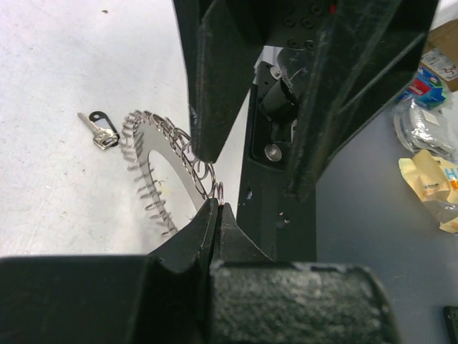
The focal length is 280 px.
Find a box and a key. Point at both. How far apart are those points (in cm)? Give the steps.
Box: at (439, 57), depth ≈ 71.2 cm
Key: at (104, 139), depth ≈ 32.6 cm
Difference across the image ≈ 73.4 cm
Depth difference = 71.2 - 32.6 = 38.6 cm
Total distance = √(difference across the image² + depth difference²) = √(73.4² + 38.6²) = 82.9 cm
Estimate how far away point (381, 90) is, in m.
0.11
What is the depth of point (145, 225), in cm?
31.5
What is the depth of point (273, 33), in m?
0.13
